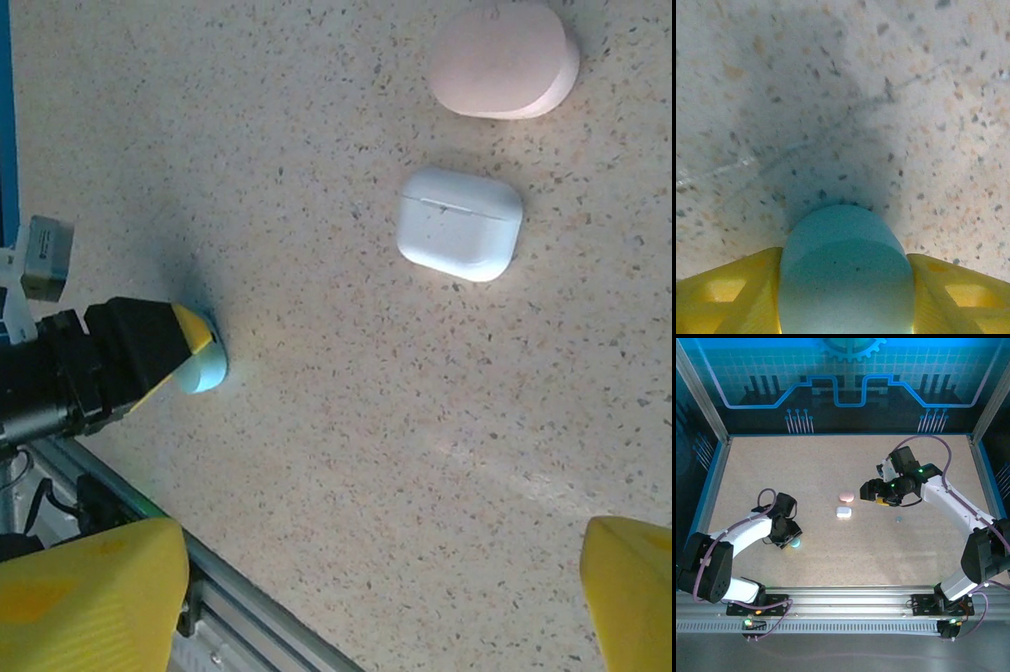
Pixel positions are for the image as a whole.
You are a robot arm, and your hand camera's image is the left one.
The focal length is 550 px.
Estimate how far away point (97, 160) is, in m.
0.46
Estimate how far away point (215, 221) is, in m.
0.37
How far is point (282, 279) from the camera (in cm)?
34.0
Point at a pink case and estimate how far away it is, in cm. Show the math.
Position in the image: (502, 59)
Opposite edges: (427, 60), (578, 60)
Size in pixels = 578 − 427 = 151 px
Real size ≈ 6.1 cm
Depth = focal length × real size / size in pixels = 550 × 6.1 / 151 = 22.2 cm
